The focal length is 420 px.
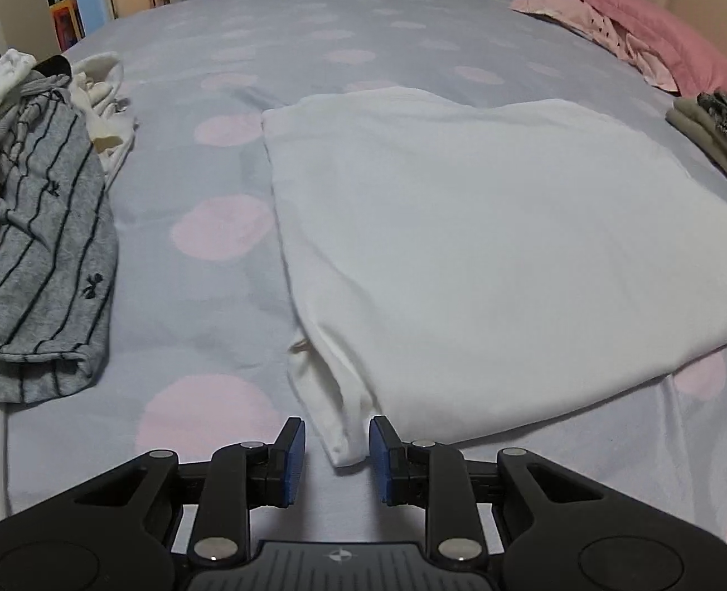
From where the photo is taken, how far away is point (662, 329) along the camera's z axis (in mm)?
219

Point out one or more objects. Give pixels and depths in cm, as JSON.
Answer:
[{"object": "white garment", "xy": [476, 223], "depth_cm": 26.6}]

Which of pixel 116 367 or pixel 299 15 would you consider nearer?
pixel 116 367

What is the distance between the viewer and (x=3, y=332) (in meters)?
0.169

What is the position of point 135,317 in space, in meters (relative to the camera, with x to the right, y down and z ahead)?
(-0.134, 0.012, 0.216)

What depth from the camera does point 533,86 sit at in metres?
0.492

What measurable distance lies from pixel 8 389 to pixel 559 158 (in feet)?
1.517

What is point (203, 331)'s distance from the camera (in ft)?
0.697

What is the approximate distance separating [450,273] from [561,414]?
0.100m

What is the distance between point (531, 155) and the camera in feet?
1.104

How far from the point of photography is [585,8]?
33.02 inches

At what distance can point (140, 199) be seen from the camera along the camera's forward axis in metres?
0.289

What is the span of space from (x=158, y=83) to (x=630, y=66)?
3.353 ft

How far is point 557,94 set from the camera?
0.484 metres

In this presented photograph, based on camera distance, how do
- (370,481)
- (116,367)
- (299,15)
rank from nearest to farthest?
(370,481) → (116,367) → (299,15)

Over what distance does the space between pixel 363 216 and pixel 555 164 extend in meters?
0.203

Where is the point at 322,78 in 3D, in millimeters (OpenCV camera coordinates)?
(-45, -261, 447)
